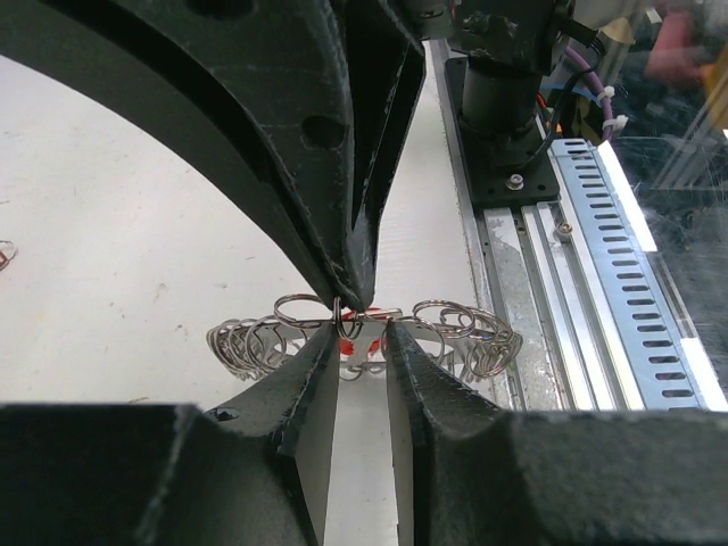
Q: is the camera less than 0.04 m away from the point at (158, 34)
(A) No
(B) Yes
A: A
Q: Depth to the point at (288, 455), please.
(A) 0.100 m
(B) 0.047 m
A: B
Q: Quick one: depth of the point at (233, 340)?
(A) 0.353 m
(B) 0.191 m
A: B
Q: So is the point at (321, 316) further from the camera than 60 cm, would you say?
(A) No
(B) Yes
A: A
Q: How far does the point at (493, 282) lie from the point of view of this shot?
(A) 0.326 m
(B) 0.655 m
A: A
